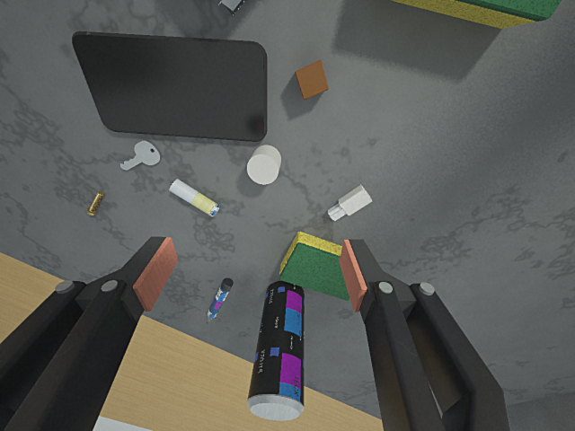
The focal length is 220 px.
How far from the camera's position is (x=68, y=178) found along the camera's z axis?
238mm

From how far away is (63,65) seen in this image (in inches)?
7.07

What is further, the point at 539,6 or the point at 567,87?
the point at 567,87

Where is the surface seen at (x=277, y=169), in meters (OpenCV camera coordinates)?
(-0.009, -0.039, 0.188)

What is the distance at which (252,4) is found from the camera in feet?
0.50

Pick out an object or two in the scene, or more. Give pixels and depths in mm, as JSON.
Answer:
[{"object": "plug", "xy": [350, 203], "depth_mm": 218}, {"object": "cap", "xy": [264, 164], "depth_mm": 187}, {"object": "phone", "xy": [176, 84], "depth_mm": 175}, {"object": "battery", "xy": [194, 197], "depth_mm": 226}, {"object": "sponge", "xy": [314, 266], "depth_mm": 250}, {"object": "block", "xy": [312, 80], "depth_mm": 158}]

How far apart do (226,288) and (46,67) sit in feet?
0.90

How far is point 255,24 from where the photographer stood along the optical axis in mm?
158

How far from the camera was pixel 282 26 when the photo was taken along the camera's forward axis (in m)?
0.16

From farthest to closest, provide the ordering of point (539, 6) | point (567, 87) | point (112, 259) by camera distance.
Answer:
point (112, 259) → point (567, 87) → point (539, 6)

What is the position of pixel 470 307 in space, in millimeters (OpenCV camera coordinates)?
(253, 127, 310)

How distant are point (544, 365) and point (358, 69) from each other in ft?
1.86

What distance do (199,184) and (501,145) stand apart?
10.95 inches

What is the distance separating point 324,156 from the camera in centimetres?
20.7

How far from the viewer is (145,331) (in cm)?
165.4

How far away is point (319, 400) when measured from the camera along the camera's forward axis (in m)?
2.15

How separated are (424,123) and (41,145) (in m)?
0.36

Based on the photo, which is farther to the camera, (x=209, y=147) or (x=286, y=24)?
(x=209, y=147)
